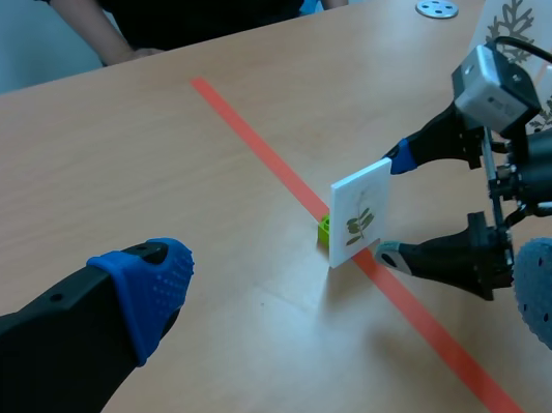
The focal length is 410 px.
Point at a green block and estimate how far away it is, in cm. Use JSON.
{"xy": [321, 234], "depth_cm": 37.9}
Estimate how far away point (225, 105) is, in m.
0.517
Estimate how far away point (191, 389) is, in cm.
29.6
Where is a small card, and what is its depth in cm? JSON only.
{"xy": [360, 198], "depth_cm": 32.3}
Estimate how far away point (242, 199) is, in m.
0.417
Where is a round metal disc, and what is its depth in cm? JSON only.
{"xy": [432, 7], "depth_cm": 73.6}
